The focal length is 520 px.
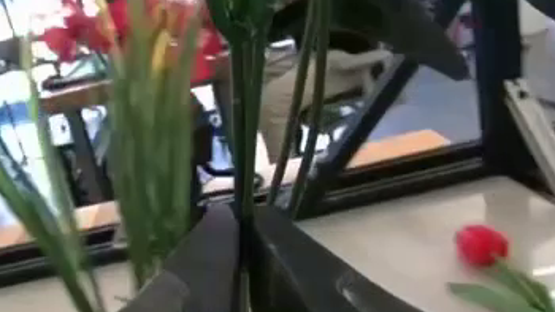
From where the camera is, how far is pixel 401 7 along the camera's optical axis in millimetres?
254

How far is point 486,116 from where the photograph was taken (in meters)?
0.60

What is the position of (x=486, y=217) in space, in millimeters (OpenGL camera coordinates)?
(199, -60, -539)

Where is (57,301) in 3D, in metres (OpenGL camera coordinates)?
(-0.227, -0.151, -0.505)

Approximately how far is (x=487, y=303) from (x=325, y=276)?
38.8 cm

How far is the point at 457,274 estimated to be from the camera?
0.46 metres

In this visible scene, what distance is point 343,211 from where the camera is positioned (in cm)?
59.3

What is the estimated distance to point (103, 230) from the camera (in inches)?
24.24

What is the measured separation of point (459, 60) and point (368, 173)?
0.38 m

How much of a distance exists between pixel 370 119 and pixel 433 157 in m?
0.12

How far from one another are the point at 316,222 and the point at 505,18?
0.28 m

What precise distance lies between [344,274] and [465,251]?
42.3 centimetres

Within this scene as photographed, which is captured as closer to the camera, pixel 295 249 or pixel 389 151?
pixel 295 249

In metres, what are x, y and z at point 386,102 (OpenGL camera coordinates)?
(0.110, 0.057, -0.558)

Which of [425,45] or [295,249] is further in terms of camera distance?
[425,45]

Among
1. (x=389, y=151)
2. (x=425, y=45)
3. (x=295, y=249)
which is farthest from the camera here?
(x=389, y=151)

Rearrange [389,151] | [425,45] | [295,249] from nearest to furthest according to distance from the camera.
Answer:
[295,249] < [425,45] < [389,151]

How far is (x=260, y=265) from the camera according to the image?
87 mm

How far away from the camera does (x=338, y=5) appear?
26.3cm

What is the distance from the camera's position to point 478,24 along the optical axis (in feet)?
1.83

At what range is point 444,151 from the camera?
645 millimetres

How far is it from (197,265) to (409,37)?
0.673ft
